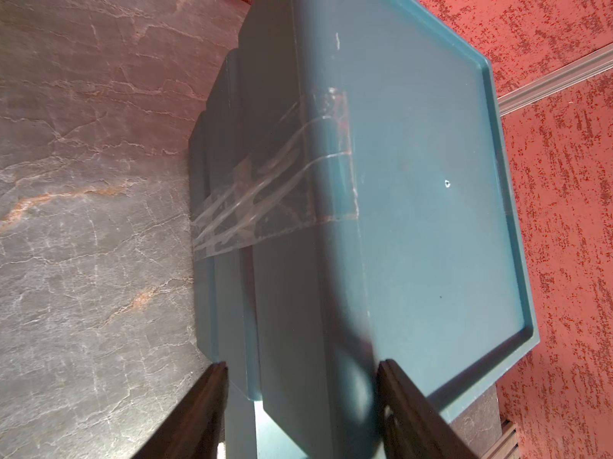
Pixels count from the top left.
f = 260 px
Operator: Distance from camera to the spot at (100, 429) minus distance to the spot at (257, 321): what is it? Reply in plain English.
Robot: Measured from the camera, the spot at (100, 429) sits behind the spot at (257, 321) by 8.2cm.
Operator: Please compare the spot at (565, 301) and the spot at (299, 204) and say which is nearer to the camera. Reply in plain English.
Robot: Of the spot at (565, 301) and the spot at (299, 204), the lower depth value goes to the spot at (299, 204).
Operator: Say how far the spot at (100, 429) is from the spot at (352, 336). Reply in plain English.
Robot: The real-world distance between the spot at (100, 429) and the spot at (352, 336) is approximately 26.2cm.
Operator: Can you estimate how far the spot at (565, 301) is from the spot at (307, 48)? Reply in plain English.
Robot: The segment joining the spot at (307, 48) and the spot at (565, 301) has a length of 76.9cm.
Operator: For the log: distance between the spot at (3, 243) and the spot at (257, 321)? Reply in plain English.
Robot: The direct distance between the spot at (3, 243) and the spot at (257, 321) works out to 22.2cm.
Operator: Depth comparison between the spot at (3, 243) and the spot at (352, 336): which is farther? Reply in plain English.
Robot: Looking at the spot at (3, 243) and the spot at (352, 336), the one further back is the spot at (3, 243).
